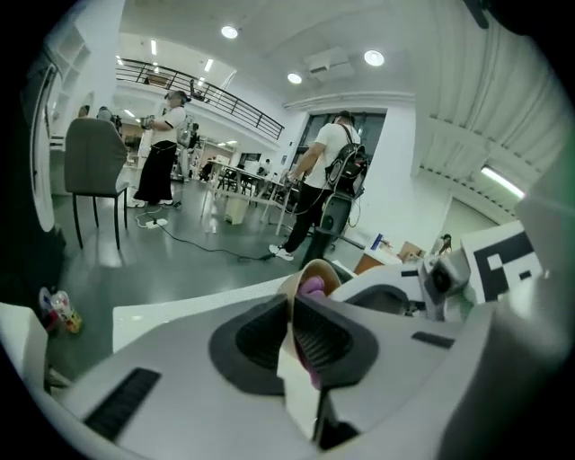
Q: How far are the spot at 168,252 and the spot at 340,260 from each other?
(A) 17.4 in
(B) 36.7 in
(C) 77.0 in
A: C
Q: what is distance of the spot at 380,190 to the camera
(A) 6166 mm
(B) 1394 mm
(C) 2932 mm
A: C
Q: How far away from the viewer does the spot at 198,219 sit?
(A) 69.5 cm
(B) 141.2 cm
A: B
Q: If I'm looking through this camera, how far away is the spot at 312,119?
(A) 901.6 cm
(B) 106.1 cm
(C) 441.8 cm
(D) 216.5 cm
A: C
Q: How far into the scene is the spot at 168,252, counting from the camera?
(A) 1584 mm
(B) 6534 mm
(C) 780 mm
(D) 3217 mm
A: C
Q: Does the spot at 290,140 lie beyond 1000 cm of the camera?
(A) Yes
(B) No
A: B
